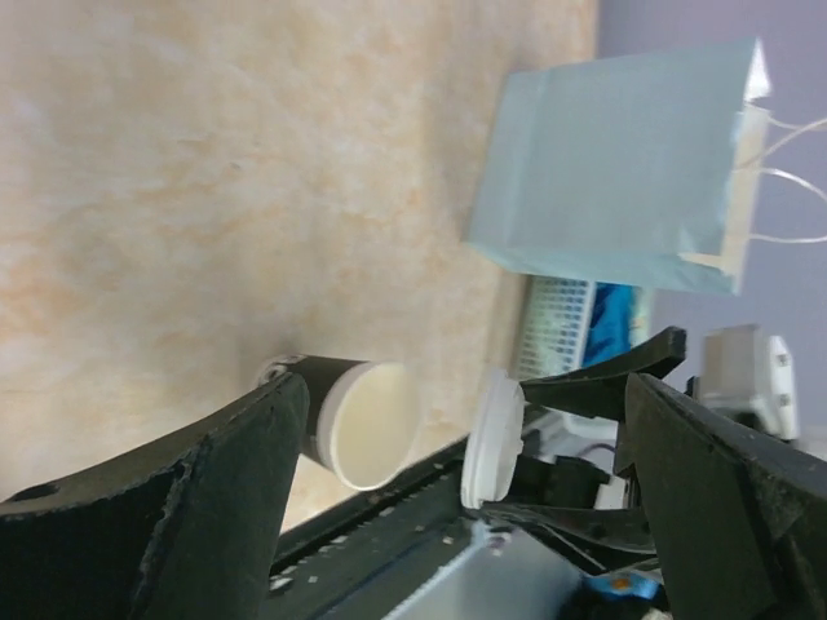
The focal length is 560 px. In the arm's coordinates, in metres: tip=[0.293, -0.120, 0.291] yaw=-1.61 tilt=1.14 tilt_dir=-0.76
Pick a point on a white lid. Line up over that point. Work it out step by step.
White lid: pixel (494, 444)
Going straight down, the gripper lands at: (51, 309)
Error right in the picture ≈ 0.139 m
Error up in the picture ≈ -0.077 m
Picture right, in the arm's axes = (cos(yaw), sin(yaw)) = (cos(-1.61), sin(-1.61)) = (-0.039, -0.999)
Picture up, in the arm's axes = (-sin(yaw), cos(yaw)) = (0.999, -0.039)
Move = error right * picture right + error up * picture up = 0.139 * (-0.039, -0.999) + (-0.077) * (0.999, -0.039) = (-0.082, -0.136) m
New position = tip + move = (0.293, -0.120) + (-0.082, -0.136) = (0.211, -0.256) m
Distance to move = sqrt((-0.082)^2 + (-0.136)^2) = 0.159 m
Lined up to begin with (within 0.02 m)? 0.159 >= 0.02, so no
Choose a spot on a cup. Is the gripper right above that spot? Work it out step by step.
Cup: pixel (365, 419)
Going straight down, the gripper lands at: (51, 309)
Error right in the picture ≈ 0.133 m
Error up in the picture ≈ -0.077 m
Picture right, in the arm's axes = (cos(yaw), sin(yaw)) = (cos(-1.61), sin(-1.61)) = (-0.039, -0.999)
Picture up, in the arm's axes = (-sin(yaw), cos(yaw)) = (0.999, -0.039)
Move = error right * picture right + error up * picture up = 0.133 * (-0.039, -0.999) + (-0.077) * (0.999, -0.039) = (-0.082, -0.130) m
New position = tip + move = (0.293, -0.120) + (-0.082, -0.130) = (0.211, -0.250) m
Distance to move = sqrt((-0.082)^2 + (-0.130)^2) = 0.154 m
Lined up (within 0.02 m)? 0.154 >= 0.02, so no
